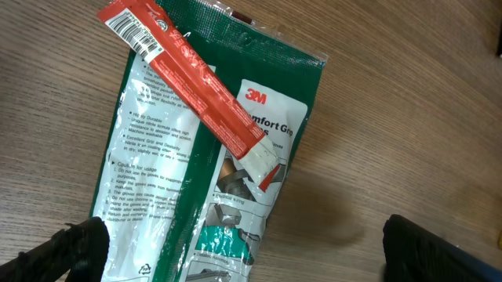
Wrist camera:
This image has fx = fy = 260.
- Relative to the TCP, is the packet located at (182, 206) off to the right?
A) No
B) Yes
- A
- How far does the arm still need to advance before the fingertips are even with the packet located at (182, 206)?
A) 3.6 cm
B) 7.1 cm
- B
